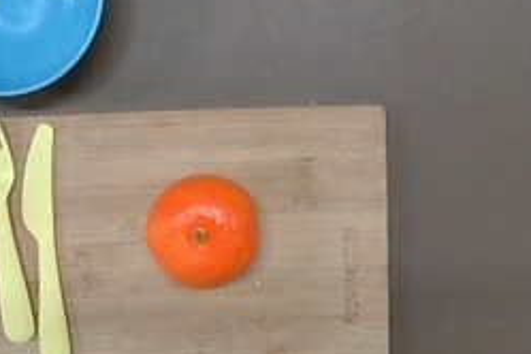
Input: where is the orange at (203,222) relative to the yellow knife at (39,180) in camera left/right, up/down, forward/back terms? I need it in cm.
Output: 11.6 centimeters right, then 2.9 centimeters down, then 4.7 centimeters back.
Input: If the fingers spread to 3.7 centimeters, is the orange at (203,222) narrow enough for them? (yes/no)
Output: No.
